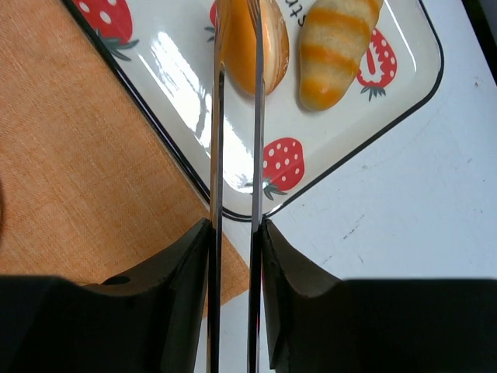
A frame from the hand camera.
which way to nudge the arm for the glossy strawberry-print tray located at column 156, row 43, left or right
Should be left.
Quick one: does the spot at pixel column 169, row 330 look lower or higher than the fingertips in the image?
The spot at pixel column 169, row 330 is lower in the image.
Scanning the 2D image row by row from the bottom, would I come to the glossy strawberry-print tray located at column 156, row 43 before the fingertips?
No.
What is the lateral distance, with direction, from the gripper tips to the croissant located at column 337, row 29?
I'd say 7.6 cm to the right.
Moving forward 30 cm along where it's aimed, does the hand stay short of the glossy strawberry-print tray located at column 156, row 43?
no
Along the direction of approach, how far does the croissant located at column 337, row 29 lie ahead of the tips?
Around 17.2 cm forward.
